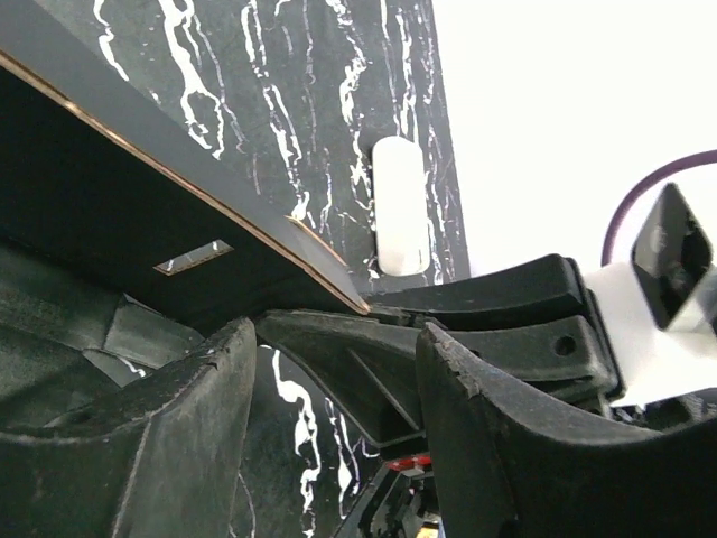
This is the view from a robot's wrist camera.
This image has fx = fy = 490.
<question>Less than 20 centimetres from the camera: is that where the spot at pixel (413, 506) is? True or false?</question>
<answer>False</answer>
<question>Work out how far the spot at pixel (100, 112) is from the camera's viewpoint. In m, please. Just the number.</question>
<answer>0.096</answer>
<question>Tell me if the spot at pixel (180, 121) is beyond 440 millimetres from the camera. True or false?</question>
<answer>False</answer>
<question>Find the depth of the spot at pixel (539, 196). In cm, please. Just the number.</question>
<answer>57.6</answer>
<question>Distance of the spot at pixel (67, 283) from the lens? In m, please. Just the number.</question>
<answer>0.160</answer>
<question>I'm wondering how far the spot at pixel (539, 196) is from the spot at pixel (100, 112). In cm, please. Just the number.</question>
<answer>55.0</answer>
